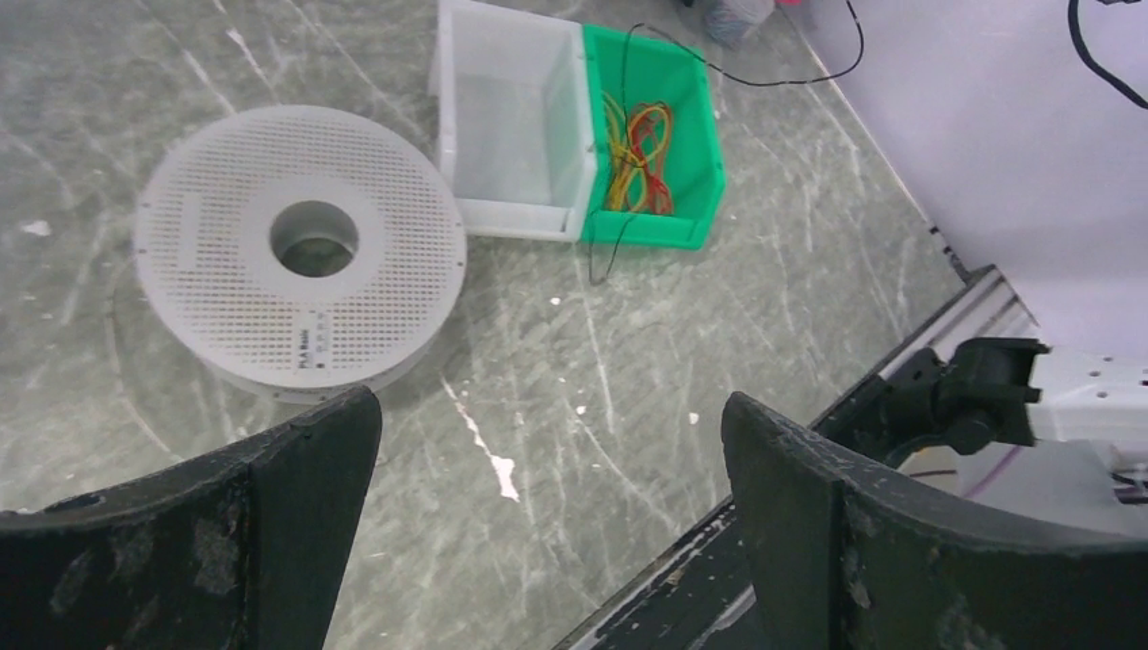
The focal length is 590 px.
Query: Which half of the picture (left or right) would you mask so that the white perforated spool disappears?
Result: left
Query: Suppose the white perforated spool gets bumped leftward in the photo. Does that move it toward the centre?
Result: no
